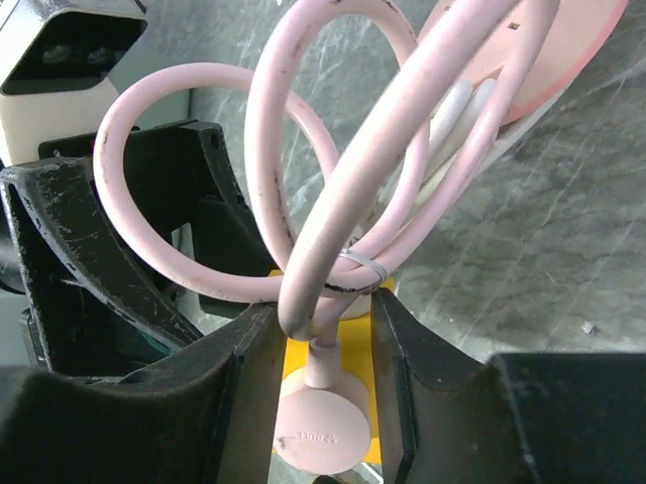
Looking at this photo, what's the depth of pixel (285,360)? I'd estimate 144 mm.
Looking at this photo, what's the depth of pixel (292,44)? I'd estimate 93 mm.
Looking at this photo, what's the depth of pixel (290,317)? I'd estimate 104 mm.
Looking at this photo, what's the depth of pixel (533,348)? I'd estimate 221 mm.
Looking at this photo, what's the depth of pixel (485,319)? I'd estimate 241 mm.
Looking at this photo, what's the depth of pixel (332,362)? I'd estimate 140 mm.
